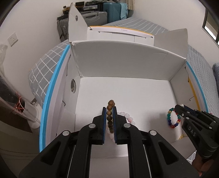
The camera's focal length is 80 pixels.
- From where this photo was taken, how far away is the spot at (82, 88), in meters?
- 0.227 m.
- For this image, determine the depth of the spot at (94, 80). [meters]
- 0.241 m.
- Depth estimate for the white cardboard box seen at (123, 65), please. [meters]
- 0.212 m.
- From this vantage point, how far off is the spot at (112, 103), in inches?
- 4.9 in.
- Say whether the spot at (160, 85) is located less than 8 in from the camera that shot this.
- Nope.
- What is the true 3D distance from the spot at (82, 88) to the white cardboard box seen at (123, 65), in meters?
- 0.126 m.
